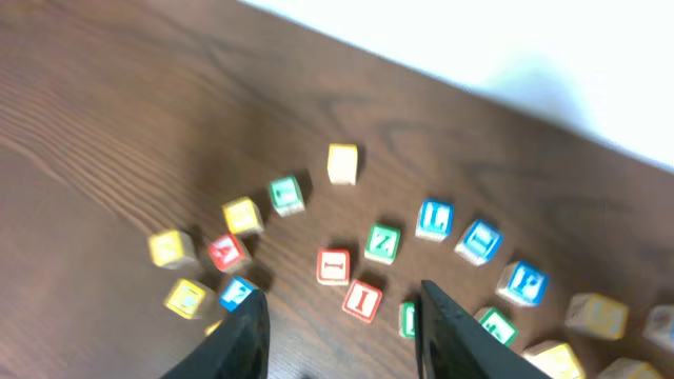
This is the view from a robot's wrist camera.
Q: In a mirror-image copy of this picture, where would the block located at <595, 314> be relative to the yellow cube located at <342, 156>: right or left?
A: Left
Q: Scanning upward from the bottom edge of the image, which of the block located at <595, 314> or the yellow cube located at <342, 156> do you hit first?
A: The block
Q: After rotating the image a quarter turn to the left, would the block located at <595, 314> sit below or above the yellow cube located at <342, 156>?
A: Above
